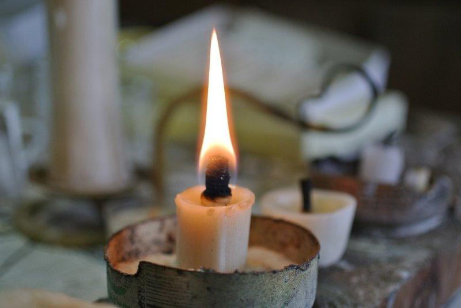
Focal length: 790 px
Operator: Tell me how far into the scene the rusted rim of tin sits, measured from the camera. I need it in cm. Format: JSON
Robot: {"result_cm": 24.4}
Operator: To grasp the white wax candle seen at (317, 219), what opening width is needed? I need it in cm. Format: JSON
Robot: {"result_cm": 4.1}
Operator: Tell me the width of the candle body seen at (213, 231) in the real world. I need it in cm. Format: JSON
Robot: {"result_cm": 2.7}
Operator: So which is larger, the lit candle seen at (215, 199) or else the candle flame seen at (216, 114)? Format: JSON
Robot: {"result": "lit candle"}
